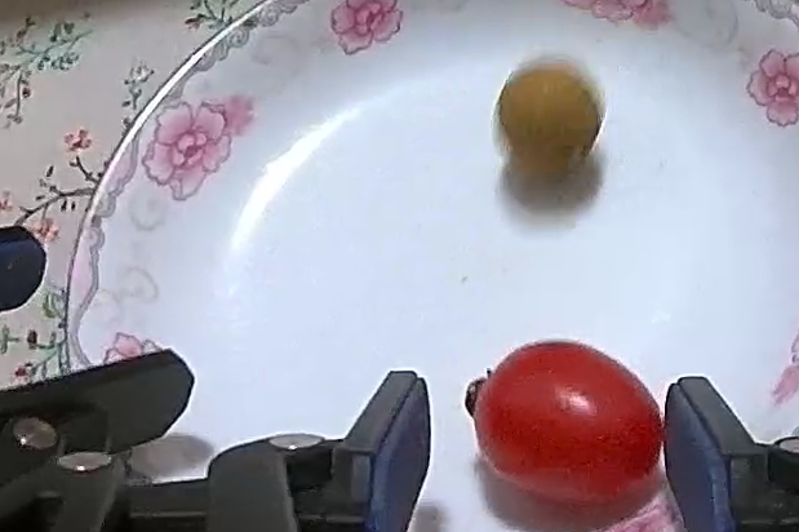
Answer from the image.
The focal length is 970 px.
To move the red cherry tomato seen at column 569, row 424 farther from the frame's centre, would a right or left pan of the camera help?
left
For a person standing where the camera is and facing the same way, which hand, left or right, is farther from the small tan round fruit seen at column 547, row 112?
left
